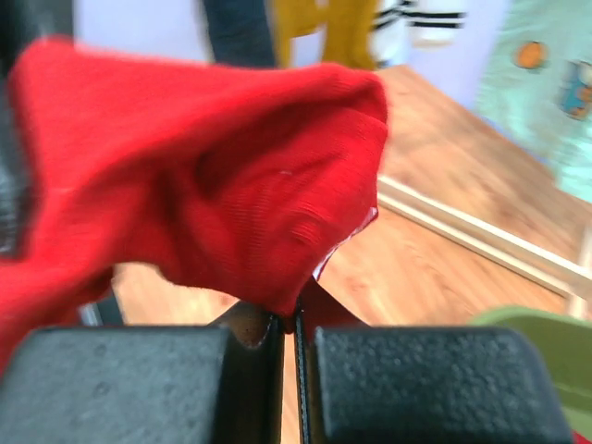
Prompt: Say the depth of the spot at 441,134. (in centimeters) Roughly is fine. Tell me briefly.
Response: The camera is 66 cm from the spot at 441,134.

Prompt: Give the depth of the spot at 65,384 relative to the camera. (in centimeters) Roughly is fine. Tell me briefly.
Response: Approximately 3 cm.

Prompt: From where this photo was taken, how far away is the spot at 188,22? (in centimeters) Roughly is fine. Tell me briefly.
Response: About 58 cm.

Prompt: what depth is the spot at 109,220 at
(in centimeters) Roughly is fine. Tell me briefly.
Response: Roughly 7 cm from the viewpoint.

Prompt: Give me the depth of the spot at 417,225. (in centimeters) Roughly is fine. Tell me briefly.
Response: Looks like 53 cm.

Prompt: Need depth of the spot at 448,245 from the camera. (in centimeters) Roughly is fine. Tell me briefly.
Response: Roughly 51 cm from the viewpoint.

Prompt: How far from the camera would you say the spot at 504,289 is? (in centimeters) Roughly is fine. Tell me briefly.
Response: About 47 cm.

